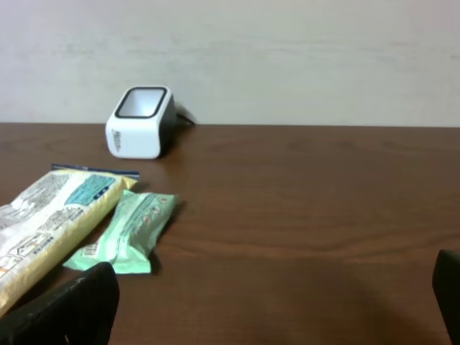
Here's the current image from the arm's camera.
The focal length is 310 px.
If the picture were mirrored horizontally, on which side of the pale green pouch at (124, 245) would the packet at (19, 238) show up, right or left?
right
If the pale green pouch at (124, 245) and the packet at (19, 238) traded places, would the packet at (19, 238) end up to the right or left of the pale green pouch at (124, 245)?
right
